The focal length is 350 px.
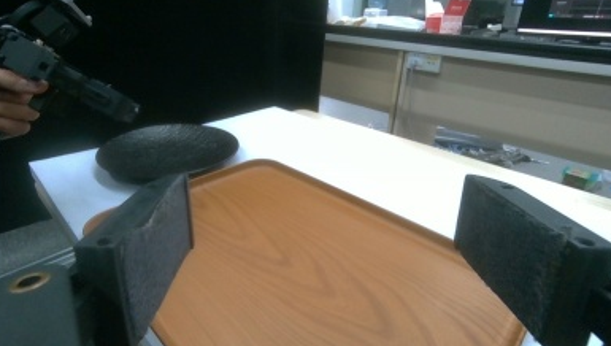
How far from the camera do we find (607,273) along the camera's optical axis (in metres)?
0.07

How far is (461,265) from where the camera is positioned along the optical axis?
33.7 cm

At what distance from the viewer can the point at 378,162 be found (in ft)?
1.80

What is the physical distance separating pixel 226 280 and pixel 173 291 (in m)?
0.04

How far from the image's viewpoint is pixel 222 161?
1.654 ft

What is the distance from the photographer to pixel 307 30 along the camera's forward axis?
44.90 inches

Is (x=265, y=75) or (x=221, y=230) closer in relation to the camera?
(x=221, y=230)

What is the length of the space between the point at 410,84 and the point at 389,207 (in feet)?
3.10

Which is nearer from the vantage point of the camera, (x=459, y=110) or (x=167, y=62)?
(x=167, y=62)

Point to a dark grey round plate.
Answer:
(167, 149)

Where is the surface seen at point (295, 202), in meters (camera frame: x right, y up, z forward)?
(-0.012, -0.036, 0.427)

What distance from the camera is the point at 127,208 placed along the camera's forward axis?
73mm

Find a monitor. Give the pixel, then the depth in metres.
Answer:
[584,5], 1.236 metres

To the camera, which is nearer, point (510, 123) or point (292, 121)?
point (292, 121)

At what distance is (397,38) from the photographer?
1211 millimetres

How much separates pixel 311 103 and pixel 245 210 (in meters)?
0.92

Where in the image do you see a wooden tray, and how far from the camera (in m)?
[315, 256], 0.338 m

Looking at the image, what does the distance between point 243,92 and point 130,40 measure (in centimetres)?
35.3

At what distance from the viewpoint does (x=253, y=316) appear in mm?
271

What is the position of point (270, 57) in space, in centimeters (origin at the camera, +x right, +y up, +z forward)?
(-11.1, 36.3, 107.8)
